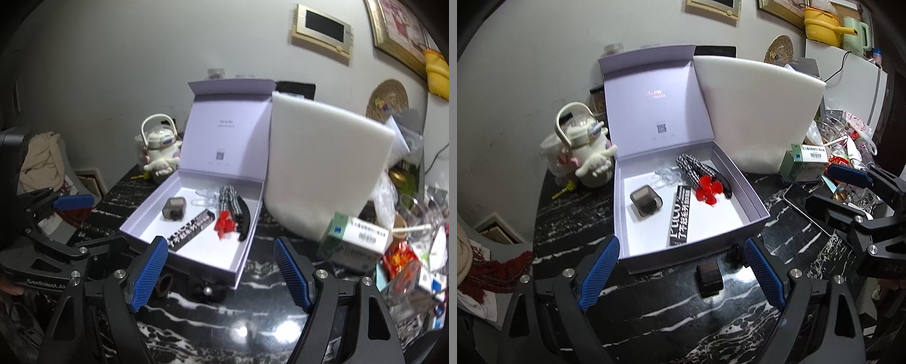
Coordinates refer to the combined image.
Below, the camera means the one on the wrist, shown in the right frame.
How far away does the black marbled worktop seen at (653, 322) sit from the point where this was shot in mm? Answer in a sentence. It's 183 mm away.
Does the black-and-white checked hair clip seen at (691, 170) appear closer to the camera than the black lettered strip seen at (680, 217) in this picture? no
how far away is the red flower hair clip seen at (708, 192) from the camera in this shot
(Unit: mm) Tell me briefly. Around 313 mm.
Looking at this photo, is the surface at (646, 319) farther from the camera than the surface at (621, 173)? no
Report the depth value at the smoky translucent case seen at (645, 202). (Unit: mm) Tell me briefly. About 292 mm.
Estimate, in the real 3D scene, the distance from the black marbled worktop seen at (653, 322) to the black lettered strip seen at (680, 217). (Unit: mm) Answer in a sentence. The distance is about 172 mm.
